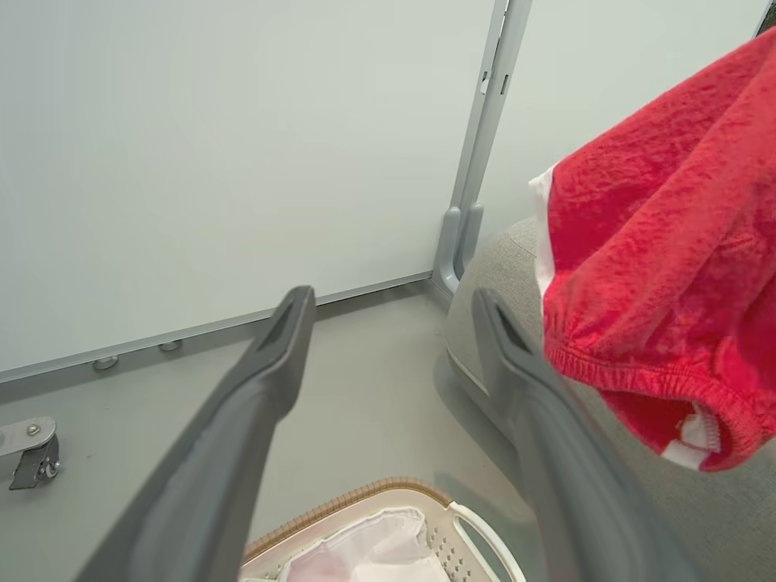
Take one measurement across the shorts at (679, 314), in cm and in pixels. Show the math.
Physical size ≈ 22.4 cm
Opposite edges: (658, 455), (717, 60)
Size in the image = sqrt((717 - 658)^2 + (455 - 60)^2) = 399 px
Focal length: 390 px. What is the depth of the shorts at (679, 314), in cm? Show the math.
Depth = focal length * physical size / size in the image = 390 * 22.4 / 399 = 21.9 cm
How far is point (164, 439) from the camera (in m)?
0.579
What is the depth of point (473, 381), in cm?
60.2
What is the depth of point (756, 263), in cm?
19.3
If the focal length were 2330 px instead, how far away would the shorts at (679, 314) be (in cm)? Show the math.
Depth = focal length * physical size / size in the image = 2330 * 22.4 / 399 = 130.8 cm
